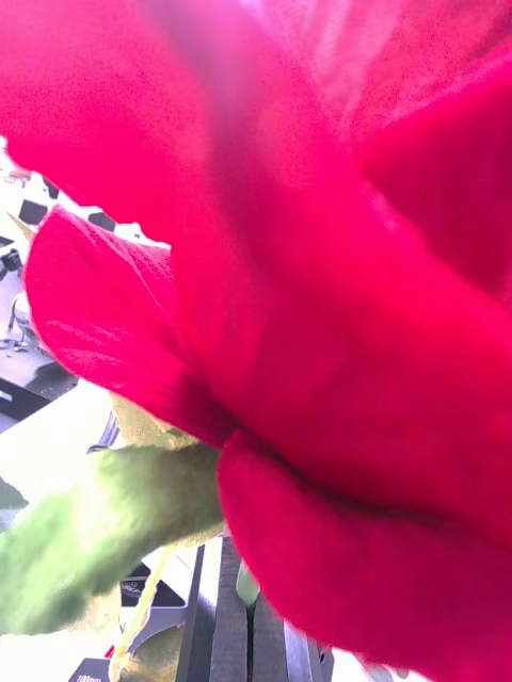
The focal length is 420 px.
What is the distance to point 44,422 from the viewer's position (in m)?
0.788

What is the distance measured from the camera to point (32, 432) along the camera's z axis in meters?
0.747

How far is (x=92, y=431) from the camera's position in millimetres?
736

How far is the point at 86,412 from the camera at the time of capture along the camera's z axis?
70.6 cm

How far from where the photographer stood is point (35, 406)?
2.040m

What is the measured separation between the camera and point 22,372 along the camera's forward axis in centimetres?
220.4

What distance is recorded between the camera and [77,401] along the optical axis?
0.906 meters

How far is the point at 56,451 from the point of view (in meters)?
0.719

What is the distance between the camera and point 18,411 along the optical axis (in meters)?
2.064
